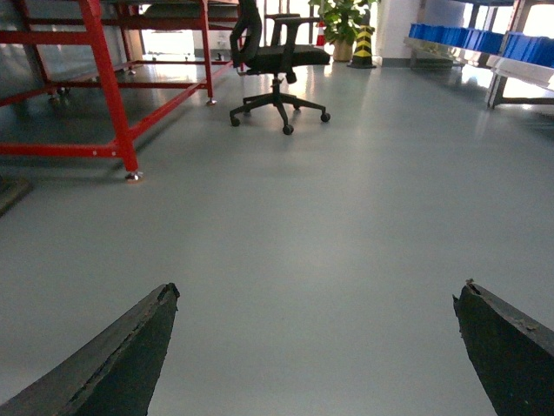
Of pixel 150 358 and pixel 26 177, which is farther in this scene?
pixel 26 177

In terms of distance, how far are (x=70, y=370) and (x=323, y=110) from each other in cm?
231.1

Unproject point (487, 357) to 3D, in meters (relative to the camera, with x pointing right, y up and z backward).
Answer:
(0.052, -0.037, -0.084)

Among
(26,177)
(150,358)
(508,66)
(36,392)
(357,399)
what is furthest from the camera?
(508,66)

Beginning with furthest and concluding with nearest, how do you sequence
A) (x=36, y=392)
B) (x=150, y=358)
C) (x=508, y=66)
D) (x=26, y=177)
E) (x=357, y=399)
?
(x=508, y=66) > (x=26, y=177) > (x=357, y=399) > (x=150, y=358) > (x=36, y=392)

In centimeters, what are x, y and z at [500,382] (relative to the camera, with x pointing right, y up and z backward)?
(5.3, -4.1, -8.1)

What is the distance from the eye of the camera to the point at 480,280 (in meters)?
0.96

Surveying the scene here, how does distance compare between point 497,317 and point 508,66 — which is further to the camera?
point 508,66

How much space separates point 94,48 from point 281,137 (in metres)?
1.03

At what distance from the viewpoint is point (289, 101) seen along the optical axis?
7.358 feet

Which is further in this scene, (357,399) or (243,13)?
(243,13)

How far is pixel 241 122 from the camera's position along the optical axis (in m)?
2.28

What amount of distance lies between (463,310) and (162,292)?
8.3 cm

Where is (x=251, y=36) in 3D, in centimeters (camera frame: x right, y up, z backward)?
(-13.6, 92.5, -189.8)

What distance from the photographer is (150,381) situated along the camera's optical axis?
0.286 ft

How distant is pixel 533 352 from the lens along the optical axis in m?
0.07

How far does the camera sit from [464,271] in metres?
1.00

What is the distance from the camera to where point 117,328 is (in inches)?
3.17

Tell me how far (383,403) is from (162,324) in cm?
70.7

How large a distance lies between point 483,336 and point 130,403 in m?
0.09

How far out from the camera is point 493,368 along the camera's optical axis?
0.08 meters

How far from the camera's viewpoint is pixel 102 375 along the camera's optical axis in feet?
0.23
